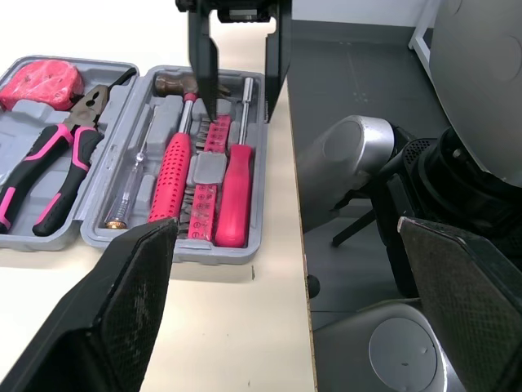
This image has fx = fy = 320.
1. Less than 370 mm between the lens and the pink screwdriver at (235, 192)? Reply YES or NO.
YES
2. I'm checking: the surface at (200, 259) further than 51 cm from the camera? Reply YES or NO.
NO
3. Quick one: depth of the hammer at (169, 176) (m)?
That's 0.238 m.
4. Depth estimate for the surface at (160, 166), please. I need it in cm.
I'd estimate 25.4 cm.
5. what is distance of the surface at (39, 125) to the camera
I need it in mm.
272 mm from the camera.
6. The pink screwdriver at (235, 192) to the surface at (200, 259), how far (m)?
Approximately 0.054 m.
